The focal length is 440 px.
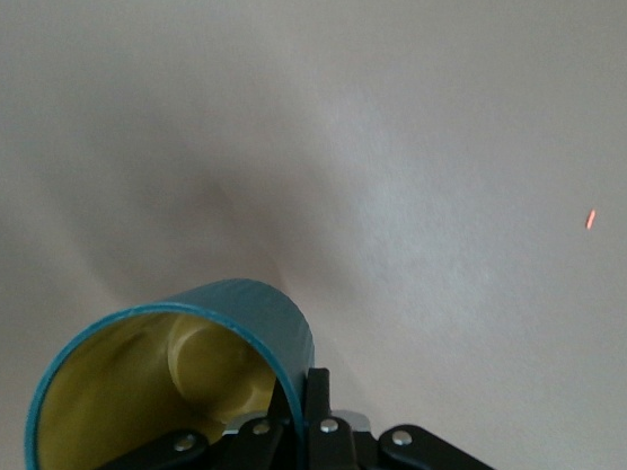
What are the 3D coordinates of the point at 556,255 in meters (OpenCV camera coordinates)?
(0.144, 0.012, 0.252)

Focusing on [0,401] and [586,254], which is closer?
[586,254]

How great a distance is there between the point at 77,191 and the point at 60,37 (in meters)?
0.09

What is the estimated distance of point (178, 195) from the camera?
25.5cm

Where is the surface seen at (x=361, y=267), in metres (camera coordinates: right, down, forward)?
(0.028, 0.019, 0.257)

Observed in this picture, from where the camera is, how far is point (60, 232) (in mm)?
260

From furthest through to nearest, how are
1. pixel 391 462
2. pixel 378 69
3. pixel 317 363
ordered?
1. pixel 317 363
2. pixel 378 69
3. pixel 391 462

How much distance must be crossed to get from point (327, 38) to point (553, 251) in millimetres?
180

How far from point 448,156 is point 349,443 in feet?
0.60

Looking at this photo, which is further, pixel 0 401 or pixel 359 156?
pixel 0 401

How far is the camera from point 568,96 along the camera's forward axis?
24.1cm

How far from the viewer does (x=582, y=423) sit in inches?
10.33

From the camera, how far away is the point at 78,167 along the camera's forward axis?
0.838 ft

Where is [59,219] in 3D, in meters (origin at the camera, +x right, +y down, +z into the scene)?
(-0.148, -0.009, 0.259)

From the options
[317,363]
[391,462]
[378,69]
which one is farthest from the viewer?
[317,363]

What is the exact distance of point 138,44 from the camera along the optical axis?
0.25m

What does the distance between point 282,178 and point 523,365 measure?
7.27 inches

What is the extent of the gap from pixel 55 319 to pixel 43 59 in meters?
0.15

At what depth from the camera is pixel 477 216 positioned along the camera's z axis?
0.25 m

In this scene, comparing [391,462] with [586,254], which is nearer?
[391,462]

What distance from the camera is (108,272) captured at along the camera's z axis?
262mm

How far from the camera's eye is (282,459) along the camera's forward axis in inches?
4.62

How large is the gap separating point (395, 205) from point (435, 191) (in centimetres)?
2.5
